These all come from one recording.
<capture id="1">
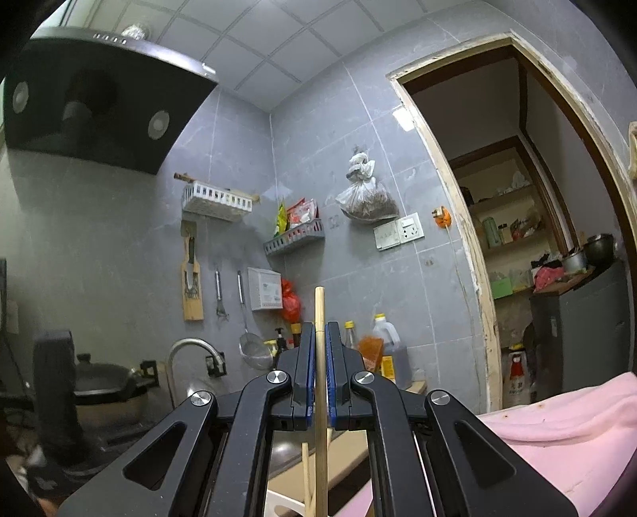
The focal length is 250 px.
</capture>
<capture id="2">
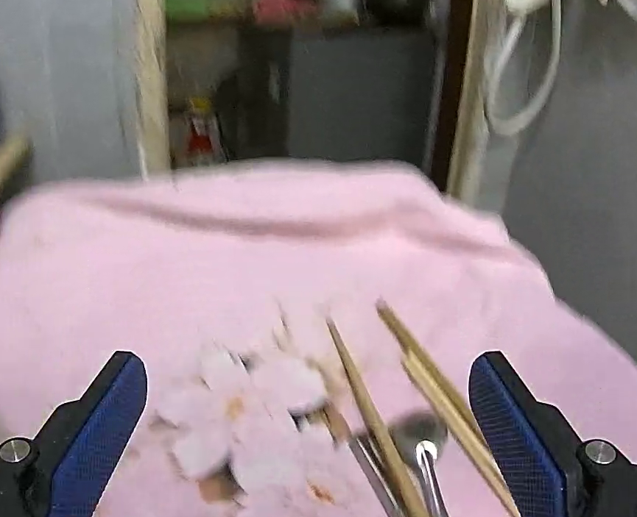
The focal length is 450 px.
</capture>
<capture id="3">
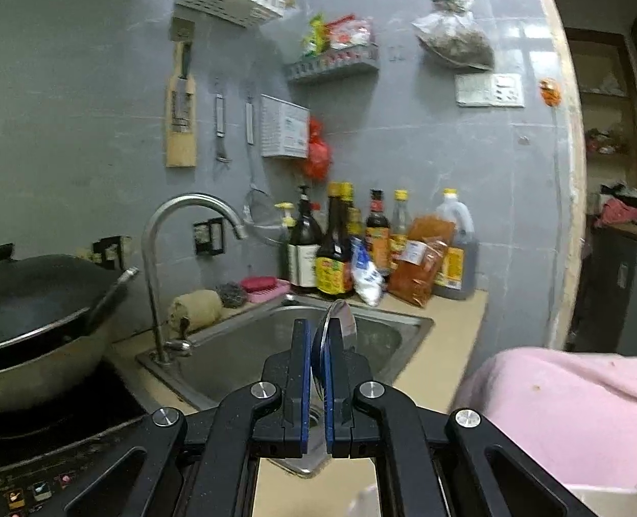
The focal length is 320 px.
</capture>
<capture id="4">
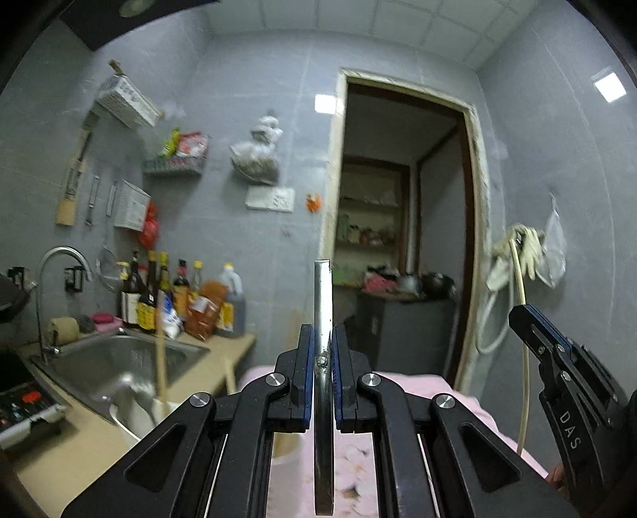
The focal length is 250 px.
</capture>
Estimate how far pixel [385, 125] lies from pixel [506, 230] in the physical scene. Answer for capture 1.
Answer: The Euclidean distance from pixel [506, 230] to pixel [385, 125] measures 1442 millimeters.
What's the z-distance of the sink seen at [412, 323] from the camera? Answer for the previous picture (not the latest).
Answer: The sink seen at [412, 323] sits 573 millimeters from the camera.
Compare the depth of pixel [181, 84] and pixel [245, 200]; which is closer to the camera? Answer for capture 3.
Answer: Of the two, pixel [181, 84] and pixel [245, 200], the one nearest the camera is pixel [181, 84].
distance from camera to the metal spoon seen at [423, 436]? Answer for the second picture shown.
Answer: As far as I can tell, the metal spoon seen at [423, 436] is 237 millimeters from the camera.
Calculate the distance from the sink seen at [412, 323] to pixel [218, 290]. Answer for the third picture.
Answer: The Euclidean distance from the sink seen at [412, 323] to pixel [218, 290] measures 425 millimeters.
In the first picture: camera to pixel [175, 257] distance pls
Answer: Seen from the camera, pixel [175, 257] lies at a depth of 716 millimeters.
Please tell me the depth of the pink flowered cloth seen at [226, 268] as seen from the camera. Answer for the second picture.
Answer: Along the camera's viewing axis, the pink flowered cloth seen at [226, 268] is 356 millimeters out.
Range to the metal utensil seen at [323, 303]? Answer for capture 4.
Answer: From where the picture was taken, the metal utensil seen at [323, 303] is about 129 millimeters away.
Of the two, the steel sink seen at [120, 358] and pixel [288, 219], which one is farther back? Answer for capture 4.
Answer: Of the steel sink seen at [120, 358] and pixel [288, 219], the one sitting further away is pixel [288, 219].
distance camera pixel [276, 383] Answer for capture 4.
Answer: Pixel [276, 383] appears at a camera distance of 76 millimeters.
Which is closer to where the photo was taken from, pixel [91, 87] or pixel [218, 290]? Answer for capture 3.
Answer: From the camera's viewpoint, the closer of pixel [91, 87] and pixel [218, 290] is pixel [91, 87].
